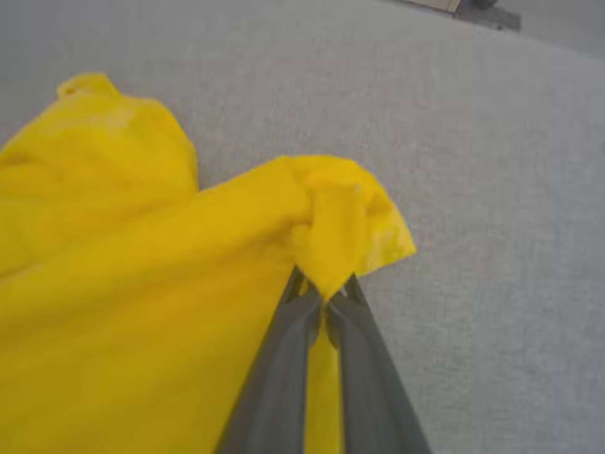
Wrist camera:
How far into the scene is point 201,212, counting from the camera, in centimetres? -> About 14.9cm.
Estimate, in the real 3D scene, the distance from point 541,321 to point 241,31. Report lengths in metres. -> About 0.267m.
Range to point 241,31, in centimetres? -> About 22.2cm.
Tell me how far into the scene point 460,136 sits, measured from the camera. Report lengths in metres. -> About 0.198m.
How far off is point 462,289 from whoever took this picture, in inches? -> About 6.7in.
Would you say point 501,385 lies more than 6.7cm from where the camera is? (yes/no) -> Yes.
